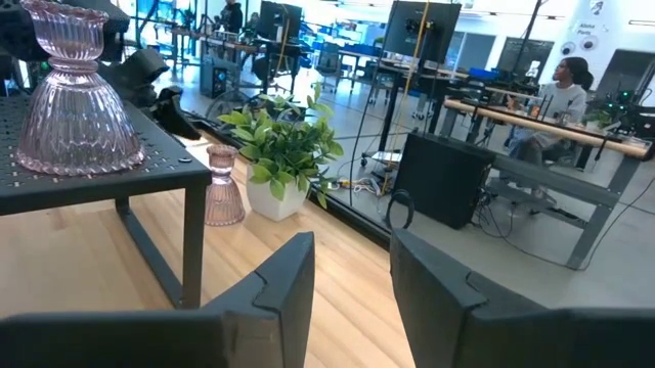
does the gripper need to shift left to line up with the potted plant near (x=290, y=146)
Answer:
Yes.
how far ahead of the gripper tips is the potted plant near (x=290, y=146) along its axis
Answer:
30.8 cm.
